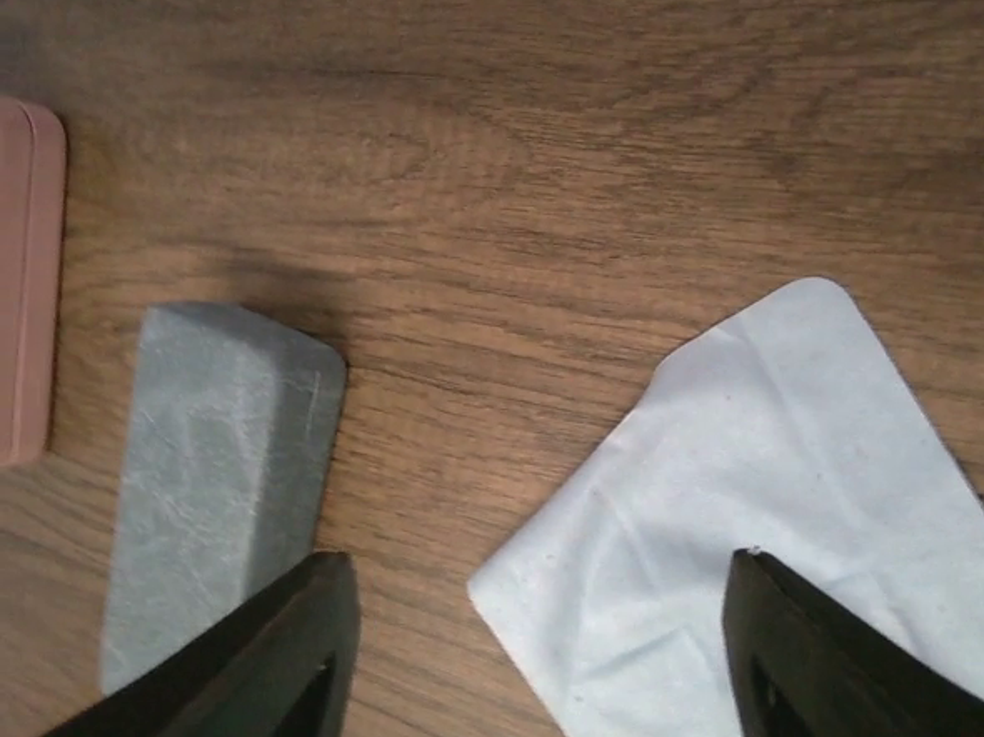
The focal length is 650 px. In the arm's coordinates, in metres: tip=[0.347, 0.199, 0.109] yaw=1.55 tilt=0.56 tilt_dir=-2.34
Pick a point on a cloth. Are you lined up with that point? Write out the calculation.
Cloth: at (776, 437)
Going straight down, the gripper lands at: (680, 461)
Offset right in the image ≈ 0.024 m
Offset up in the image ≈ 0.007 m
Image right, in the arm's axes = (cos(yaw), sin(yaw)) = (cos(1.55), sin(1.55)) = (0.021, 1.000)
Image up, in the arm's axes = (-sin(yaw), cos(yaw)) = (-1.000, 0.021)
Move = offset right × image right + offset up × image up = 0.024 × (0.021, 1.000) + 0.007 × (-1.000, 0.021) = (-0.006, 0.024) m
Target = tip + move = (0.347, 0.199) + (-0.006, 0.024) = (0.341, 0.223) m
Distance to move = √((-0.006)² + 0.024²) = 0.025 m
Lined up (within 0.02 m)? 0.025 ≥ 0.02, so no
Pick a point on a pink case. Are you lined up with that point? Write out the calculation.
Pink case: at (30, 130)
Going straight down, the gripper lands at: (680, 461)
Offset right in the image ≈ -0.272 m
Offset up in the image ≈ 0.116 m
Image right, in the arm's axes = (cos(yaw), sin(yaw)) = (cos(1.55), sin(1.55)) = (0.021, 1.000)
Image up, in the arm's axes = (-sin(yaw), cos(yaw)) = (-1.000, 0.021)
Move = offset right × image right + offset up × image up = -0.272 × (0.021, 1.000) + 0.116 × (-1.000, 0.021) = (-0.122, -0.270) m
Target = tip + move = (0.347, 0.199) + (-0.122, -0.270) = (0.225, -0.071) m
Distance to move = √((-0.122)² + (-0.270)²) = 0.296 m
Lined up (within 0.02 m)? 0.296 ≥ 0.02, so no
